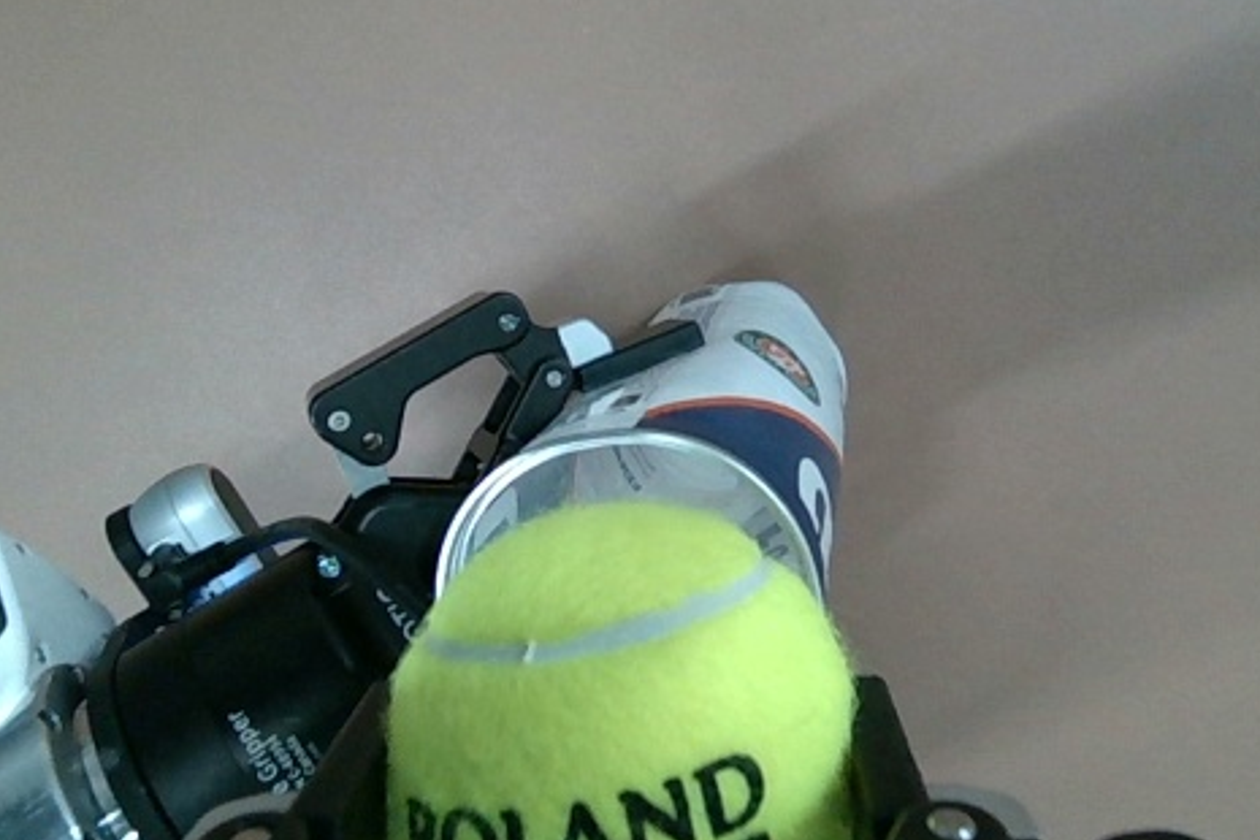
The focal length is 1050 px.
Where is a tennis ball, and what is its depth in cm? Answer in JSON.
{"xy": [621, 700], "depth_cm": 11.8}
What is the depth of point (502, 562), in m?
0.137
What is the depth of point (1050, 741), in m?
0.423
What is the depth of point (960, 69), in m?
0.360
